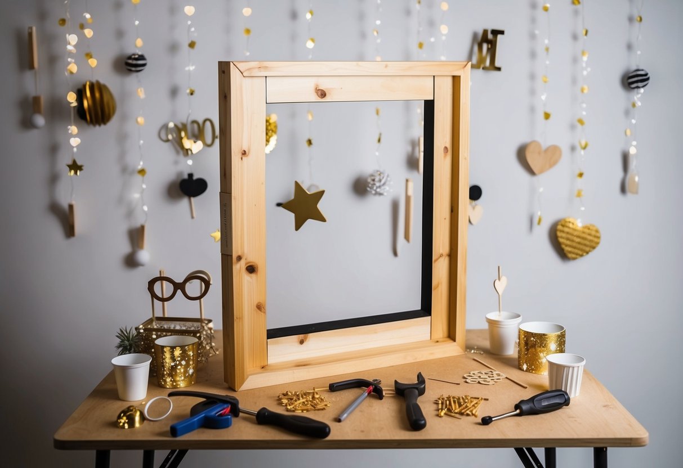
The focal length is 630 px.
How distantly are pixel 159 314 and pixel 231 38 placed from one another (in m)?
0.81

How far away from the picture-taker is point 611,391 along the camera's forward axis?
2043mm

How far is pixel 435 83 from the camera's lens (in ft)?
4.57

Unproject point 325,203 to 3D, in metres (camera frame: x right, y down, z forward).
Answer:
(-0.05, -0.09, 1.84)

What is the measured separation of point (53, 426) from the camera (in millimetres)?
1852

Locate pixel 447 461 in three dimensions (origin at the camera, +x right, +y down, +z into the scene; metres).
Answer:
(0.34, 0.73, 2.00)

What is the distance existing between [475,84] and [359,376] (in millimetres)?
998

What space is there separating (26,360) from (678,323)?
6.65 ft

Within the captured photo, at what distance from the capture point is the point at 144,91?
5.76 feet

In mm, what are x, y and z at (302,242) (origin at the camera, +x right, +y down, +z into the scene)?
(-107, 22, 1699)

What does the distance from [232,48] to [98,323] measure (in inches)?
34.7

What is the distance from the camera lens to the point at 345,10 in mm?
1802

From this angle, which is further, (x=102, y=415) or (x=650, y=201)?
(x=650, y=201)

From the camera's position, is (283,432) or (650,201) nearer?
(283,432)

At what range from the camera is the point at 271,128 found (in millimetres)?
1737

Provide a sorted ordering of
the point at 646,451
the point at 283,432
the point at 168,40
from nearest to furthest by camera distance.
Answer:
1. the point at 283,432
2. the point at 168,40
3. the point at 646,451

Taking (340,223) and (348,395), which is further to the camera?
(340,223)

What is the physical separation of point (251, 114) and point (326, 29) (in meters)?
0.71

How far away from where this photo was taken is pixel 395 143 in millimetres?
1850

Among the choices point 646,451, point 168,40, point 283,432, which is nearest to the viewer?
point 283,432

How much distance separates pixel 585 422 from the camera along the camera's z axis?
3.56 ft

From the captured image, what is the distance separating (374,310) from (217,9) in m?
0.95

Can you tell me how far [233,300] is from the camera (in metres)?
1.21
